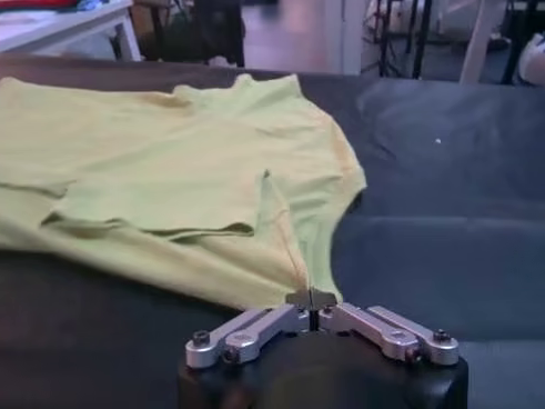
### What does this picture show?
A robotic gripper with metal fingers is at the edge of a yellow-green shirt lying on a dark-covered surface, with furniture legs and other items in the background.

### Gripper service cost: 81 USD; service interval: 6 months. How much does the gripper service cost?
The gripper service costs 81 USD.

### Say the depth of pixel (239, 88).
50.2 centimetres

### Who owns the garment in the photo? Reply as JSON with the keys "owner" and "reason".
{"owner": null, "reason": "The photo doesn't show who owns the garment, so I can't tell."}

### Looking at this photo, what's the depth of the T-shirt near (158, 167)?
37.9 centimetres

